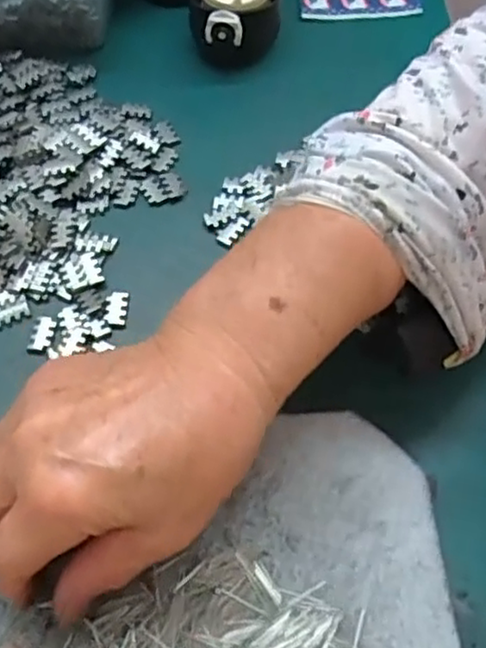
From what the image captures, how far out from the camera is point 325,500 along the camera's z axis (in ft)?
1.061

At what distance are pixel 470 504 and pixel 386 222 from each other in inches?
5.42

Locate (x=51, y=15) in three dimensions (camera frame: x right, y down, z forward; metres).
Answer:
(-0.132, -0.213, 0.444)

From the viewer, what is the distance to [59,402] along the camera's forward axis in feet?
0.850

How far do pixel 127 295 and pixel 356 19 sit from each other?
27.4 cm

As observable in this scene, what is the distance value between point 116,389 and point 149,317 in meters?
0.114

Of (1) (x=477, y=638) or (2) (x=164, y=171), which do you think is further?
(2) (x=164, y=171)

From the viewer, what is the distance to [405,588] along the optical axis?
30.7 cm

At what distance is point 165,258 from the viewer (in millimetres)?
392

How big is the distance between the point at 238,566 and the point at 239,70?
1.036 ft

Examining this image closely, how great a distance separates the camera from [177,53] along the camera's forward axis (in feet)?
1.529

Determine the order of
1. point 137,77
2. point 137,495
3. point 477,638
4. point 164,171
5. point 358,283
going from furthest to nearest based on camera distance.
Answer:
point 137,77
point 164,171
point 477,638
point 358,283
point 137,495

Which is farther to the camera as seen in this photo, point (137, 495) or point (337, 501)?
point (337, 501)

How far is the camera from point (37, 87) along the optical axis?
1.470 ft

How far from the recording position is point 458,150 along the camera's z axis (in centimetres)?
28.0

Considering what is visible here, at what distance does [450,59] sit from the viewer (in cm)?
28.7

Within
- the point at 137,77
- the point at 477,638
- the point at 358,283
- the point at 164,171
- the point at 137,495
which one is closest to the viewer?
the point at 137,495

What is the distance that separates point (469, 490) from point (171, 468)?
0.150 metres

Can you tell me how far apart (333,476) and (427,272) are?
0.105 m

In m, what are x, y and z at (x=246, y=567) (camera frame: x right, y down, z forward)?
(0.001, 0.101, 0.311)

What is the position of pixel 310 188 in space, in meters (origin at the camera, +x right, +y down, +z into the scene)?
(0.028, -0.057, 0.286)

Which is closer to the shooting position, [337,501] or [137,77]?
[337,501]

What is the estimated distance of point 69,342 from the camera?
1.191ft
